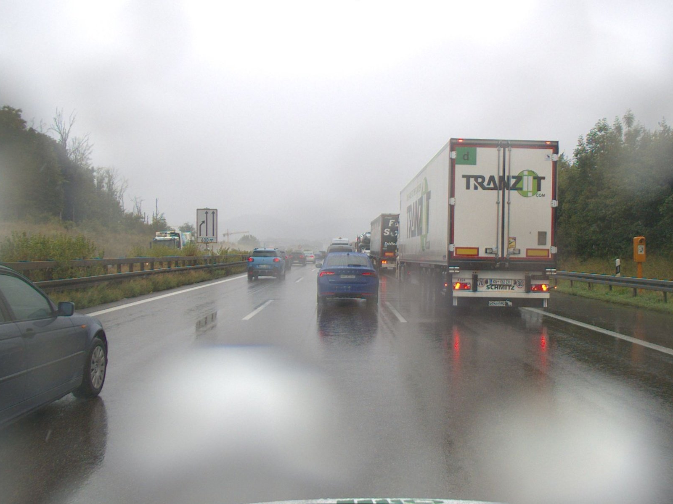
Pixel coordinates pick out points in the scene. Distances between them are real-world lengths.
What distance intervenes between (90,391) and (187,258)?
35338 millimetres

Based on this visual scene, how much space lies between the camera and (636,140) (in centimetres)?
3676

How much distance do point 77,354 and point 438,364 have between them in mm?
10569

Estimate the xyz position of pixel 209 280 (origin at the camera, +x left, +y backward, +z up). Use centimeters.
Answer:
(650, -3495, -140)

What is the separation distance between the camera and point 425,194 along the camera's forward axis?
626 inches

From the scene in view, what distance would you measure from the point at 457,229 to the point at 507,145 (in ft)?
7.29

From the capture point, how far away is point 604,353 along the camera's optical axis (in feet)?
50.2

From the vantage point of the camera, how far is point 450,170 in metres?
15.9

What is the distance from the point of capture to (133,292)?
21649mm

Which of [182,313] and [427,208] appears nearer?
[427,208]

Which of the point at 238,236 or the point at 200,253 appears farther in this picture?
the point at 238,236

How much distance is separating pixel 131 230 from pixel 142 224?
720 millimetres

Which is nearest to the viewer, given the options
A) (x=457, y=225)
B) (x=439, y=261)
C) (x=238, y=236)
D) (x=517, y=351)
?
(x=457, y=225)

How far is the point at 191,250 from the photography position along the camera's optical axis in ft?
111

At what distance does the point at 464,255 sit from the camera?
15.9 meters

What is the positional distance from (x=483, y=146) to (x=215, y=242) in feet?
92.4

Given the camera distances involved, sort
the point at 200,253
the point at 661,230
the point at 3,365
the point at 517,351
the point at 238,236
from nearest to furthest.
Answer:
the point at 3,365 → the point at 661,230 → the point at 200,253 → the point at 517,351 → the point at 238,236

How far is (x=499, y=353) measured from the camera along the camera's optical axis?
39.7m

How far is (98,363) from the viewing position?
6927 millimetres

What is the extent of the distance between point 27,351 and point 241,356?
121 ft

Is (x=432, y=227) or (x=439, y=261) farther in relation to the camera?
(x=439, y=261)

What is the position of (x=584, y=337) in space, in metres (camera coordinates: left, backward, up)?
(-5.70, -15.50, -1.88)

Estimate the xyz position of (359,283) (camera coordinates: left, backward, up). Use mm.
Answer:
(-637, -18481, -819)
